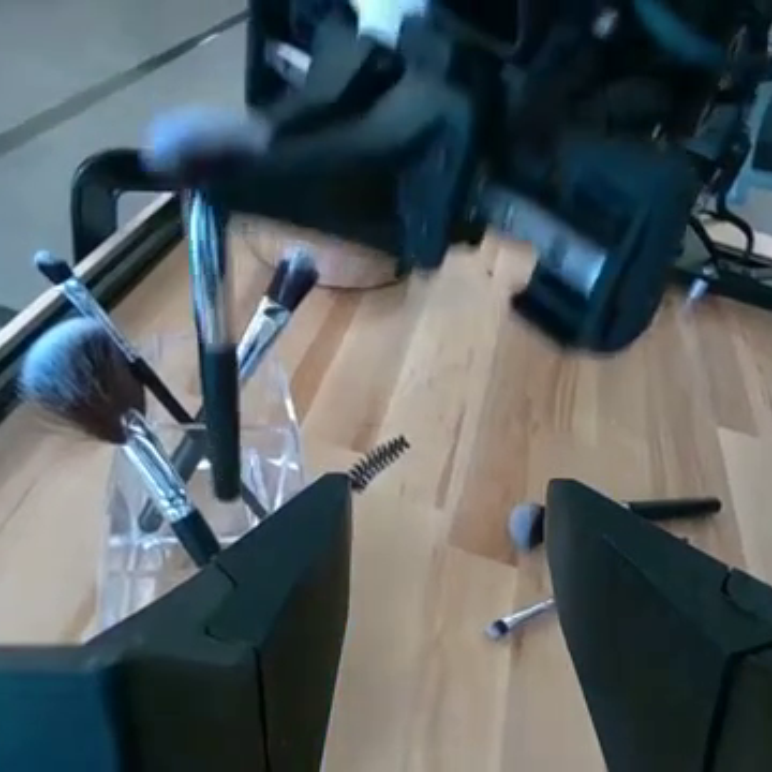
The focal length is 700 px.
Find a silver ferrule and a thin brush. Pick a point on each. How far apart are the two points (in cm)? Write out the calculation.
Silver ferrule: pixel (144, 451), depth ≈ 25.8 cm
Thin brush: pixel (54, 266), depth ≈ 25.8 cm
Gap in the image plane ≈ 7.7 cm
Depth gap = 25.8 - 25.8 = 0.0 cm
Distance = √(gap in the image plane² + depth gap²) = √(7.7² + 0.0²) = 7.7 cm
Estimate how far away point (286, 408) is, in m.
0.41
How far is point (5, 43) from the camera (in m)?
2.83
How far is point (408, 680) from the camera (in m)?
0.30
